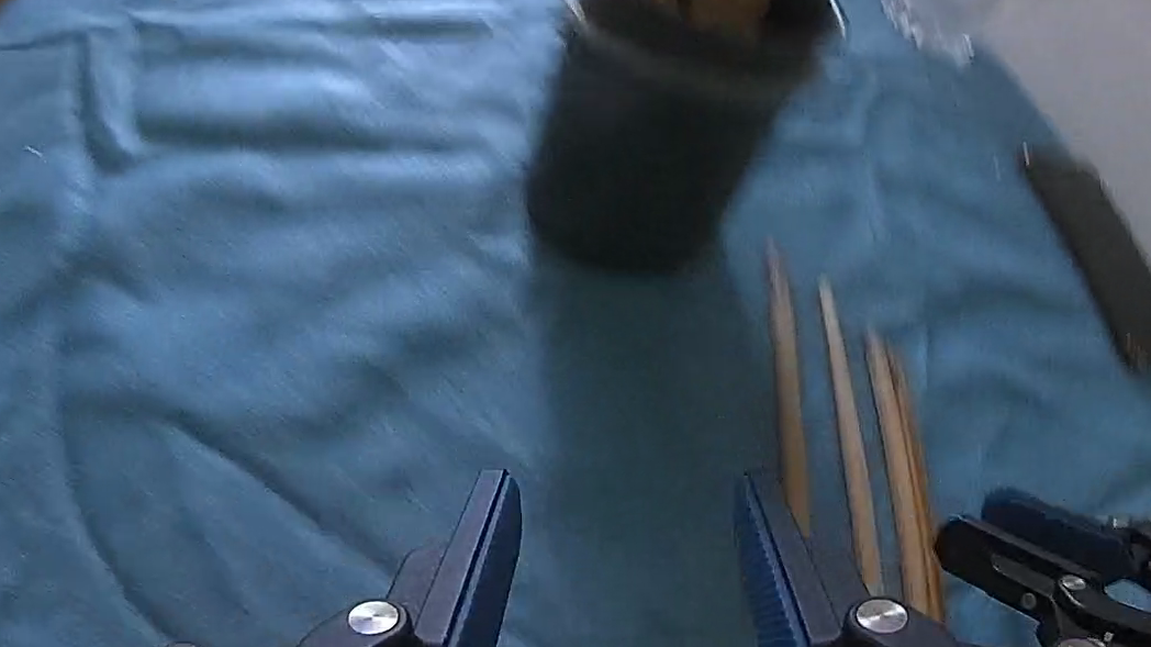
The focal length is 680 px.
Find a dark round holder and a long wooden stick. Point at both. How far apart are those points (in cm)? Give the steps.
Dark round holder: pixel (661, 109), depth ≈ 17.4 cm
Long wooden stick: pixel (783, 327), depth ≈ 23.5 cm
Gap across the image ≈ 7.5 cm
Depth gap = 23.5 − 17.4 = 6.1 cm
Straight-line distance = √(gap across the image² + depth gap²) = √(7.5² + 6.1²) = 9.7 cm
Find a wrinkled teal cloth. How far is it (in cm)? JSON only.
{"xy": [191, 312], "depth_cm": 17.6}
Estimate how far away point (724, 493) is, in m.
0.194
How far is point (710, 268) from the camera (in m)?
0.245
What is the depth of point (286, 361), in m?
0.178
